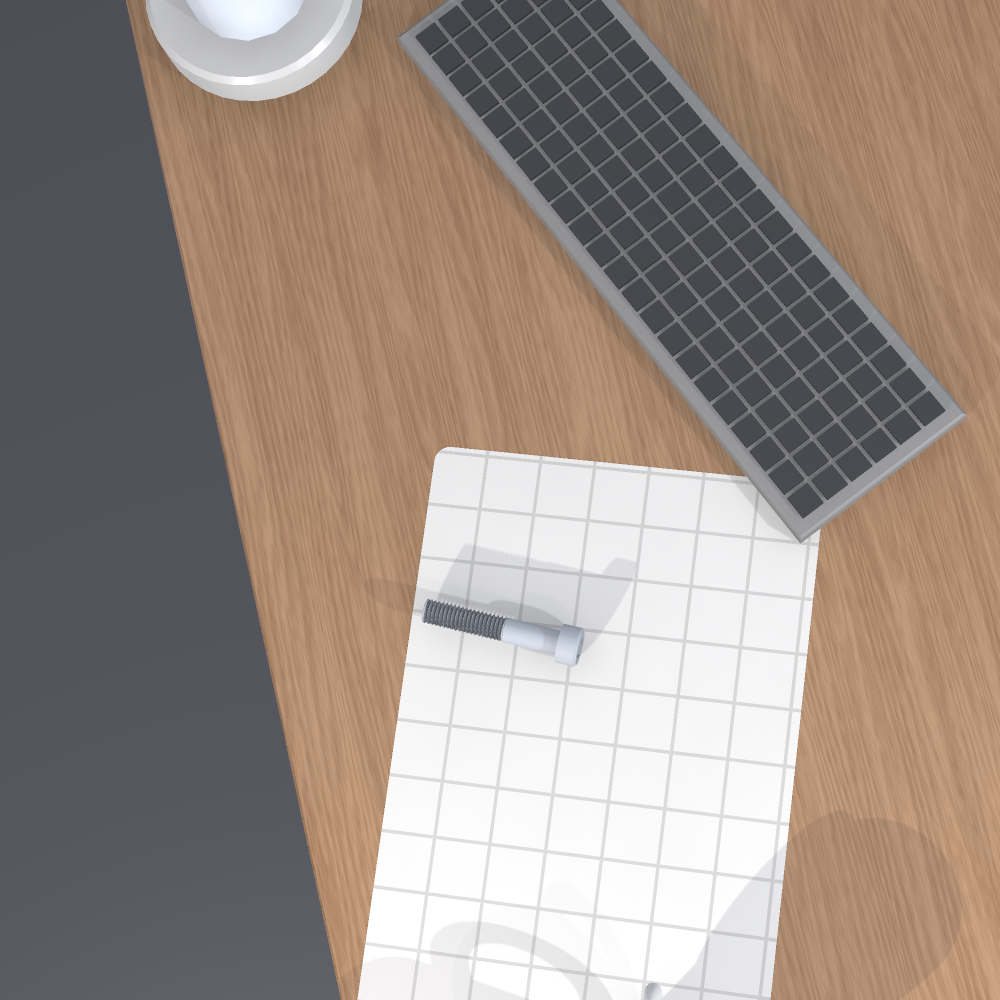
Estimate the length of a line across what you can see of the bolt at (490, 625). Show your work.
Actual span ≈ 10.3 cm
Edge pixels: (423, 608), (581, 648)
Apparent span = √((581 − 423)² + (648 − 608)²) = 163 px
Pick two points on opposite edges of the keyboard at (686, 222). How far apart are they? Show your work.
Actual span ≈ 13.0 cm
Edge pixels: (600, 293), (757, 166)
Apparent span = √((757 − 600)² + (293 − 166)²) = 202 px
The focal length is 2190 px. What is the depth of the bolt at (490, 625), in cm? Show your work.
Depth = focal length × actual span / apparent span = 2190 × 10.3 / 163 = 138.4 cm
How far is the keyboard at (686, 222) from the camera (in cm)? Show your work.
Depth = focal length × actual span / apparent span = 2190 × 13.0 / 202 = 140.9 cm
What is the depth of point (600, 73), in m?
1.436
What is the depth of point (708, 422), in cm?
138.1
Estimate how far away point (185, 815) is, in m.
2.089
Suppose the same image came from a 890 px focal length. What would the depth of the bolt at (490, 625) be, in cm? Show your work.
Depth = focal length × actual span / apparent span = 890 × 10.3 / 163 = 56.2 cm
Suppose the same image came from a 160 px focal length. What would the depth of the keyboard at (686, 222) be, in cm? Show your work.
Depth = focal length × actual span / apparent span = 160 × 13.0 / 202 = 10.3 cm
